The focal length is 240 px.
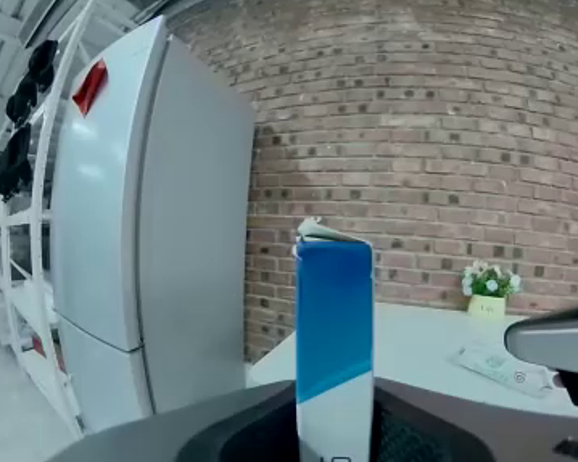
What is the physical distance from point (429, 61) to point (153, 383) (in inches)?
56.66

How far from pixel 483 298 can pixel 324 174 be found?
71.7cm

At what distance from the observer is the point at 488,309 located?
1.925ft

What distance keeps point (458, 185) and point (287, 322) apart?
848 millimetres

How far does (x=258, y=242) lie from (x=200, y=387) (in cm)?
60.0

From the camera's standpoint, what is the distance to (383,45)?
2.810ft

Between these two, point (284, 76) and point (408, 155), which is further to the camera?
point (284, 76)

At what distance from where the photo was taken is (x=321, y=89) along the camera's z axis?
95.2cm

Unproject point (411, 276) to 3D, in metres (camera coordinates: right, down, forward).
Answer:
(0.436, 0.155, 0.788)

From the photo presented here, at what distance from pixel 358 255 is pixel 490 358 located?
0.434 metres

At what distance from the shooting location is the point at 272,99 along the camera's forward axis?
1.035 metres

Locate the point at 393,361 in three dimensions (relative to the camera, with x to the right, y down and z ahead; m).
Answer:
(0.199, 0.249, 0.396)

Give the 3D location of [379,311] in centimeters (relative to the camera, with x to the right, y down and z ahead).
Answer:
(28.9, 25.7, 71.6)

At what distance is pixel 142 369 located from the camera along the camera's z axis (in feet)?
1.717

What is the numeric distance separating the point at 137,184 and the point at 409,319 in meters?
0.813

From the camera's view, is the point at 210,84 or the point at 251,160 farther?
the point at 251,160

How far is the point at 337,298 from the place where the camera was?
0.235 ft

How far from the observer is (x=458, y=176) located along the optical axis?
2.427 ft

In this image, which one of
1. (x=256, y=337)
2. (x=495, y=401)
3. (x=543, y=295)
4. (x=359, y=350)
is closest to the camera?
(x=359, y=350)

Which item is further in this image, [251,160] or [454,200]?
[251,160]

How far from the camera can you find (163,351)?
0.590 meters

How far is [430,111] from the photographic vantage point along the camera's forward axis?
30.81 inches

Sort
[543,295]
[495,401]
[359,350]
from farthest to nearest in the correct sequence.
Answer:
[543,295] > [495,401] > [359,350]
